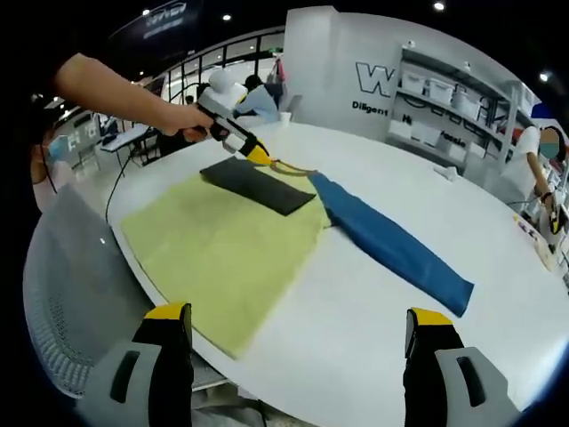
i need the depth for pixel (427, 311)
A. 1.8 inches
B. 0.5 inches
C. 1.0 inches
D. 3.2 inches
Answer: D. 3.2 inches
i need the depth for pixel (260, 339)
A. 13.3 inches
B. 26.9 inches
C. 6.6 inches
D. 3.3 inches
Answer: C. 6.6 inches
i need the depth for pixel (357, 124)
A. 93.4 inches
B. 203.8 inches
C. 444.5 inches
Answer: A. 93.4 inches
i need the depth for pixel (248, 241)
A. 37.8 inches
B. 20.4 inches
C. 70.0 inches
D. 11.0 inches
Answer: D. 11.0 inches
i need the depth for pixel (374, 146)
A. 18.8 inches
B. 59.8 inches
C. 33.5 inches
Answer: C. 33.5 inches
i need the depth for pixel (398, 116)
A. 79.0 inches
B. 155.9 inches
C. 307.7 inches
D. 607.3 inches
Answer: A. 79.0 inches
